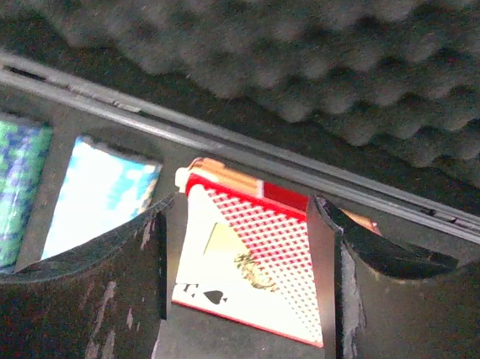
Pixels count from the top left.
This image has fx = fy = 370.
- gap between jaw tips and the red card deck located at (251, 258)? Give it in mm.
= 27
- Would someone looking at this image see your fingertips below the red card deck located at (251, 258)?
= no
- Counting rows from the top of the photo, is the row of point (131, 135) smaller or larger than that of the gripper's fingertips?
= smaller
